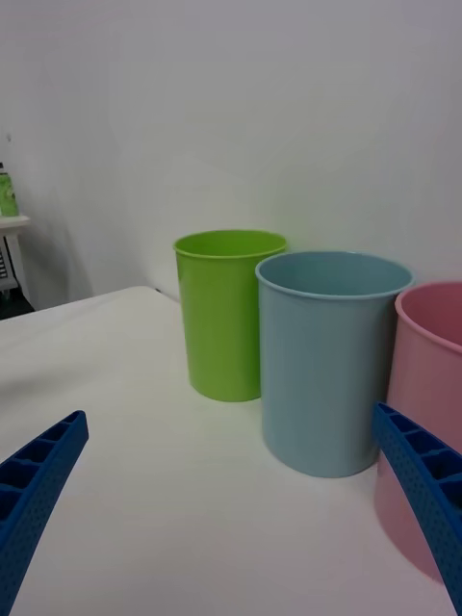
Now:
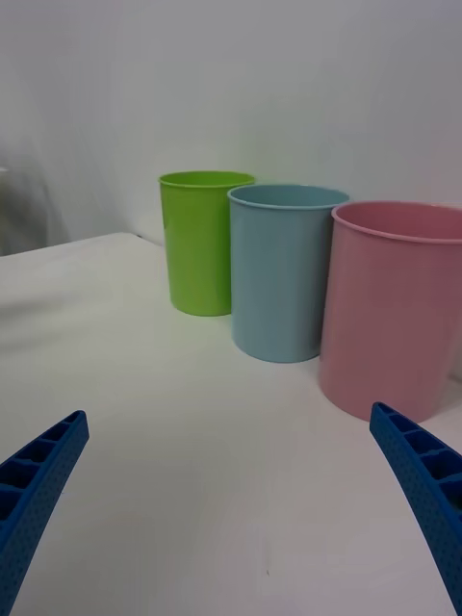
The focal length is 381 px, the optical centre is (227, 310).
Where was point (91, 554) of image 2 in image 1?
out of view
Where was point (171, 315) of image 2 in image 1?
[189, 399]
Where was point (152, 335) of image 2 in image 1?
[165, 429]
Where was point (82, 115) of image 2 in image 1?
[101, 165]
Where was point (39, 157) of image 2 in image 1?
[61, 204]
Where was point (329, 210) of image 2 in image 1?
[392, 298]
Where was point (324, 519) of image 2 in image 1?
out of view
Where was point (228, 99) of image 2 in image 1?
[254, 151]
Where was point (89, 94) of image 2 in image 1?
[107, 144]
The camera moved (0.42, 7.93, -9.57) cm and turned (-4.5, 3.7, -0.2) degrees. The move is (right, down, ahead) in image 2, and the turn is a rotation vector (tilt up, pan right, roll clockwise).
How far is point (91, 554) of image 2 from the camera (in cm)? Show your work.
Match in image 1: out of view, so can't triangulate
Estimated depth ≈ 30.1 cm
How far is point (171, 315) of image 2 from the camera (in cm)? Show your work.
Match in image 1: (189, 399)
Lens distortion: small
Corrected for the turn = (189, 399) rotated by (4.5, -3.7, 0.2) degrees = (164, 368)
Shift in y = 368 - 315 = 53 px
Pixels from centre = 368 - 310 = 58 px
Depth = (focal length * move down - pixels from centre * move ahead) / shift = (381 * 7.93 - 58 * (-9.57)) / 53 = (3021.33 - (-555.06)) / 53 = 3576.39 / 53 = 67.5 cm
